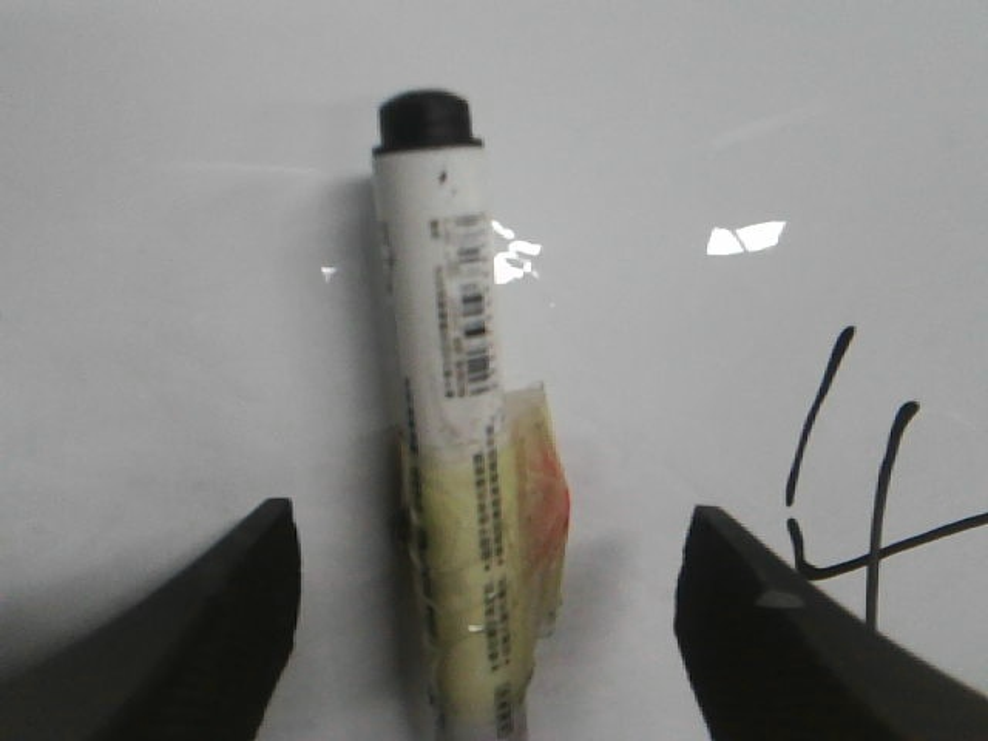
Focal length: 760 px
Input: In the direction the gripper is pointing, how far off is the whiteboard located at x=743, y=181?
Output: The axial distance from the jaws to the whiteboard located at x=743, y=181 is 4.4 centimeters.
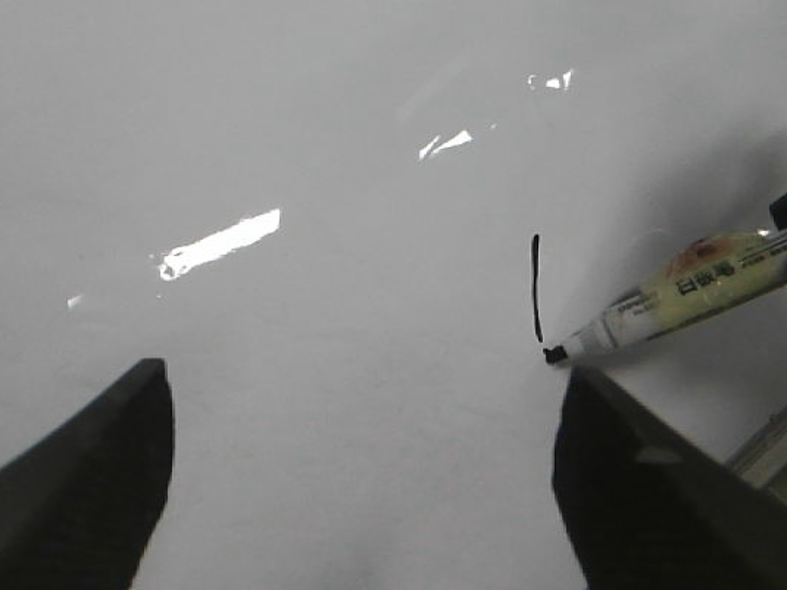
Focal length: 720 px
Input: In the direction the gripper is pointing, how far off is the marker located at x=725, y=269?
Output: The axial distance from the jaws to the marker located at x=725, y=269 is 11.5 centimeters.
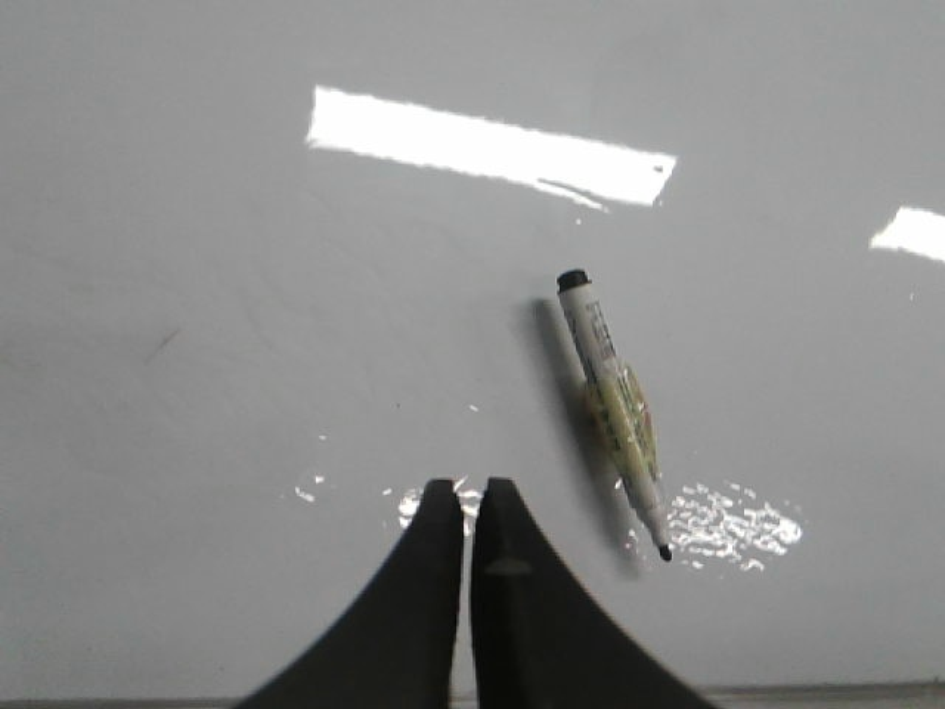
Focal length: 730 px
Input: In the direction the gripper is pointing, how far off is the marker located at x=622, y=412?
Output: The axial distance from the jaws to the marker located at x=622, y=412 is 17.3 centimeters.
